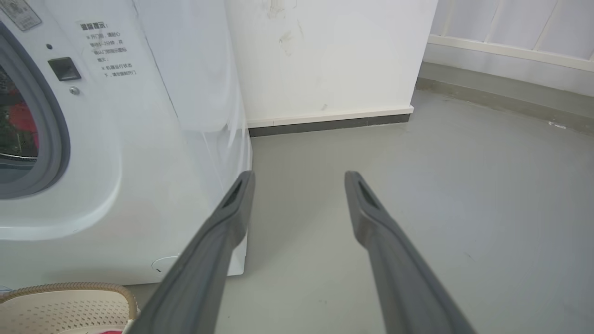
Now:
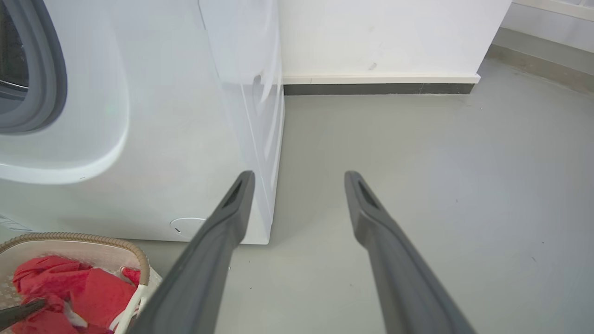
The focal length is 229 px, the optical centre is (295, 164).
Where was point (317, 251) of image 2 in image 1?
[289, 274]
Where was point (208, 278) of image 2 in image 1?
on the gripper
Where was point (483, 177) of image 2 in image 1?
[424, 191]
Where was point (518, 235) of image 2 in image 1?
[456, 236]
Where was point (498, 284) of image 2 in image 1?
[444, 280]
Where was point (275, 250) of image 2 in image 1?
[251, 279]
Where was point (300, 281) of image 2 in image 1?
[276, 304]
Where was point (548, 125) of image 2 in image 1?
[474, 140]
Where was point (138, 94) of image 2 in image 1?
[129, 161]
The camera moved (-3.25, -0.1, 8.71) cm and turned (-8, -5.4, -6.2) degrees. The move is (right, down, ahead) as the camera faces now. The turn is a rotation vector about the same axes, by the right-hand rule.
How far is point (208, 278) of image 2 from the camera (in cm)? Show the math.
Same point in image 1: it moves with the camera, so can't triangulate
Depth ≈ 6.5 cm
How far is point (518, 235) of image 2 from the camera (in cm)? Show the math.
Same point in image 1: (456, 236)
Lens distortion: too large to triangulate
Depth ≈ 47.3 cm
